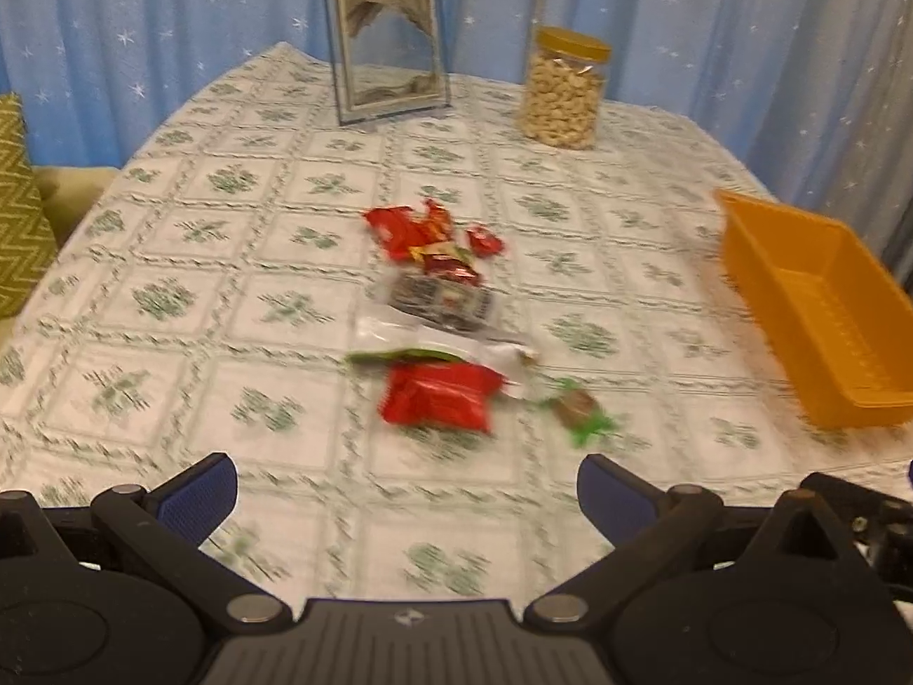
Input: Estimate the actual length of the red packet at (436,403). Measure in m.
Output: Around 0.057 m.
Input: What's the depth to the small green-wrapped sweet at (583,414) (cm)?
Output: Around 29.4 cm.
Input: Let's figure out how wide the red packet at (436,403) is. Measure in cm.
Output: Around 3.7 cm.
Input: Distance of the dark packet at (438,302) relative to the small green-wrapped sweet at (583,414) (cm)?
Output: Around 11.7 cm.
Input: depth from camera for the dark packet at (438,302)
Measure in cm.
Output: Around 34.2 cm.
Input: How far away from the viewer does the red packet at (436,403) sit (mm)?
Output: Around 276 mm.
